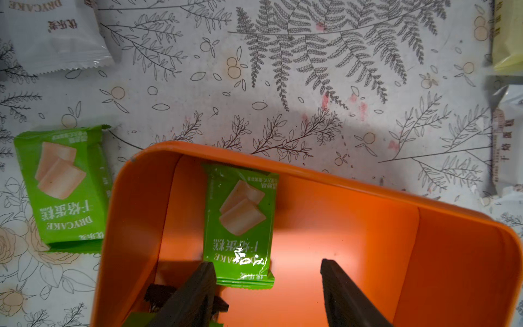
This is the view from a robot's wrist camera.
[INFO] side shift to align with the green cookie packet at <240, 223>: left by 0.014 meters
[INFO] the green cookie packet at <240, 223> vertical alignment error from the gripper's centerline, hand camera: up by 0.007 meters
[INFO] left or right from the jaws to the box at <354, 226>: right
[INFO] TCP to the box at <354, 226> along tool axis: 0.040 meters
